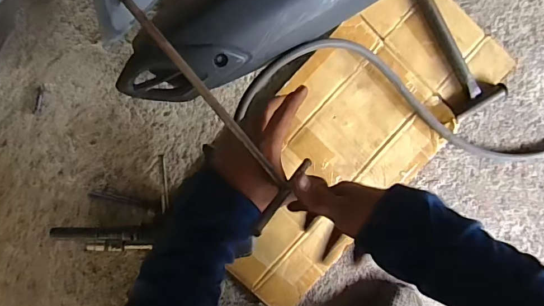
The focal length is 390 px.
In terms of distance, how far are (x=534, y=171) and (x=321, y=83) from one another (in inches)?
16.99

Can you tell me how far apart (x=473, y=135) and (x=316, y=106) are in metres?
0.298

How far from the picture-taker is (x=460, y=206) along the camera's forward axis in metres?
0.735

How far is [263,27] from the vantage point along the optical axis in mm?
539

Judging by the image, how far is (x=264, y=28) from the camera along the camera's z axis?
1.767ft

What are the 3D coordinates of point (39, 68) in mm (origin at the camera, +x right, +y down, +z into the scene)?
(-391, -140, 656)

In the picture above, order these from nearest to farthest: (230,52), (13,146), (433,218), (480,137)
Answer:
(433,218), (230,52), (13,146), (480,137)

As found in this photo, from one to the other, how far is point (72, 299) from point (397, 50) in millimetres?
716

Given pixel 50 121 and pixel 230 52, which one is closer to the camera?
pixel 230 52

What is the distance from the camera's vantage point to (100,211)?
66.5cm

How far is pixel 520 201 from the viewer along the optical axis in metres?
0.746

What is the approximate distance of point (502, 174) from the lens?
0.742 metres

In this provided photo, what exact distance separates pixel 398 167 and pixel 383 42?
8.59 inches

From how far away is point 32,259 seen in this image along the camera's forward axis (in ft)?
2.138

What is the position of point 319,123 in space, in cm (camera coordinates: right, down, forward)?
(8.2, -4.8, 69.4)

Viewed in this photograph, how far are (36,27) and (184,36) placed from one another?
1.039ft

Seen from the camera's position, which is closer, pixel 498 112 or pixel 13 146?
pixel 13 146

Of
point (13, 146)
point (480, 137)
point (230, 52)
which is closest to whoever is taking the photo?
point (230, 52)

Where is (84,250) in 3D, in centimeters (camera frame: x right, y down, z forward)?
(-32.6, 17.0, 65.4)

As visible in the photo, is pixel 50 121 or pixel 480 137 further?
pixel 480 137

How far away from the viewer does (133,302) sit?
1.130 feet

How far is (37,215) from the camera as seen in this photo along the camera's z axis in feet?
2.144

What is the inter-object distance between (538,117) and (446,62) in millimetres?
213
